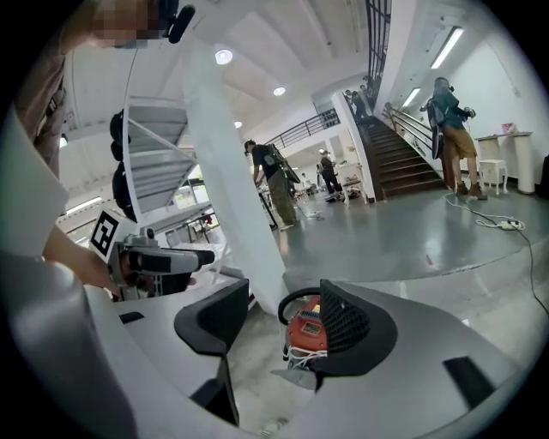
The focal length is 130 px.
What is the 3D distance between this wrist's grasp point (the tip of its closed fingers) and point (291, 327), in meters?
0.47

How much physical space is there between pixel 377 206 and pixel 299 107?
6357 millimetres

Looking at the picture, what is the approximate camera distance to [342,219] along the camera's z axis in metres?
1.70

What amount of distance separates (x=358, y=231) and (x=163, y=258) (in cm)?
146.8

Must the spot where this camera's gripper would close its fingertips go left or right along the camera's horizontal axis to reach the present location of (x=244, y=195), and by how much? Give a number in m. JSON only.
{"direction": "left", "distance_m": 0.211}

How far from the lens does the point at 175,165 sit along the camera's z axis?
85.1cm

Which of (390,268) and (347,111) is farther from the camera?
(347,111)

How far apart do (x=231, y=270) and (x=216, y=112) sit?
143.9cm

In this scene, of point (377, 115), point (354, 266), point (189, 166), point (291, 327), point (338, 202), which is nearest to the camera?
point (291, 327)

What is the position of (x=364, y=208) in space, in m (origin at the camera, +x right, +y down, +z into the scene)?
(1.316, -0.157, 1.782)

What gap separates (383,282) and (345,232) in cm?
80.2

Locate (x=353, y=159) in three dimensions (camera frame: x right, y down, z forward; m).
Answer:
(1.434, -1.143, 2.173)

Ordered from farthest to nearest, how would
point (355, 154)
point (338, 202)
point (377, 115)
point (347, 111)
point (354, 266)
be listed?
point (377, 115), point (338, 202), point (355, 154), point (347, 111), point (354, 266)

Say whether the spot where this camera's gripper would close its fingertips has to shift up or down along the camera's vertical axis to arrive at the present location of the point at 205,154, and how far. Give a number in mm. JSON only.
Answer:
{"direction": "up", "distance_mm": 440}

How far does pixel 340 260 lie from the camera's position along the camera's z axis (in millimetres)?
904

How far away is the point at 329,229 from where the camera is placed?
60.89 inches

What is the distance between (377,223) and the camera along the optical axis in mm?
1206

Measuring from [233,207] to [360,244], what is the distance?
1033 mm

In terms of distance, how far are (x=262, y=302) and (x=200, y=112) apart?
4.531 feet

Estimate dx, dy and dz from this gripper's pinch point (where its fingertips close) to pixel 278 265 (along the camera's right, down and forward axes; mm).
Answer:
(-2, 298, 837)

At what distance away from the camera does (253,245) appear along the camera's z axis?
2.602ft

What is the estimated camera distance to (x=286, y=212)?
221.3 centimetres

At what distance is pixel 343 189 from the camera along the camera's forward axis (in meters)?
2.14

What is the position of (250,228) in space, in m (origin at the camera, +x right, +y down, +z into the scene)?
(-0.178, 0.060, 0.792)

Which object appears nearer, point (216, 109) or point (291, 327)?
point (291, 327)

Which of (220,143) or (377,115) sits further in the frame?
(377,115)

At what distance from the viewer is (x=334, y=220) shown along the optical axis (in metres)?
1.78
